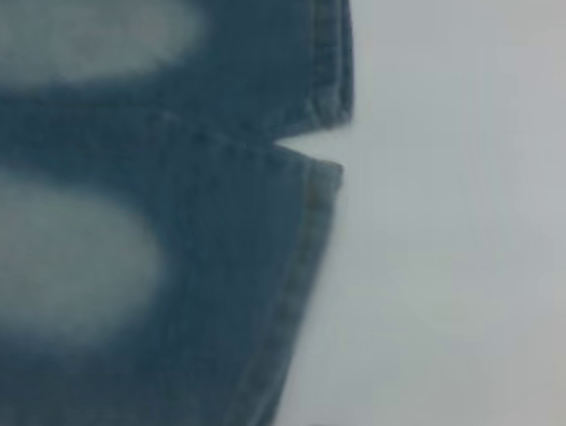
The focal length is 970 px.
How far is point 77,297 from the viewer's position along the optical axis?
51.0cm

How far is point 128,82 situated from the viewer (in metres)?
0.59

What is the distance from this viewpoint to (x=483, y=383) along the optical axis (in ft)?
1.56

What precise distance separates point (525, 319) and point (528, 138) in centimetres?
11.2

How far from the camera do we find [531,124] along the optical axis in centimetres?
55.4

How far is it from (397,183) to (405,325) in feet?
0.28

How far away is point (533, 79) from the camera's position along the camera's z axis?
57.1 centimetres

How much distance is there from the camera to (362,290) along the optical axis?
0.51m

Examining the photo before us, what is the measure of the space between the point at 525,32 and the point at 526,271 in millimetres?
161

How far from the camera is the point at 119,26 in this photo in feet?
2.01

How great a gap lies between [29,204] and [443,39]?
0.862ft

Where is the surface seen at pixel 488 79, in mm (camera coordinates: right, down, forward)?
(119, -77, 574)

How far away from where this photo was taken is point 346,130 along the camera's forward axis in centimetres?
56.2

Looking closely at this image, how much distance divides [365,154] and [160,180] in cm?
11.6

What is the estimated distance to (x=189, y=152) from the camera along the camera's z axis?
1.820 ft

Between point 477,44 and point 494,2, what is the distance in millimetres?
34

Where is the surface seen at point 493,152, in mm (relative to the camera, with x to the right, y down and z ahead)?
(116, -33, 546)

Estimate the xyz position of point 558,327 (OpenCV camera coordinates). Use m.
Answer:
(0.136, 0.057, 0.488)
